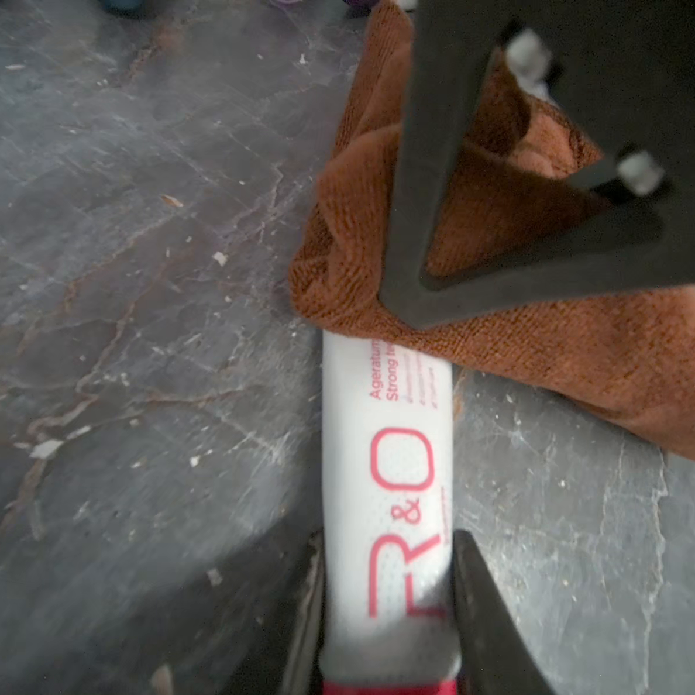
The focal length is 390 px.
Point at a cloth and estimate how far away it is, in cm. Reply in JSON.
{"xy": [579, 364], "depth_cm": 10.5}
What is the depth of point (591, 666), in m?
0.11
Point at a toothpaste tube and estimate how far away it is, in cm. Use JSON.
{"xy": [385, 463], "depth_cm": 9.0}
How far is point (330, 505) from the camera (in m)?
0.09
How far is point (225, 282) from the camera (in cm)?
12.2
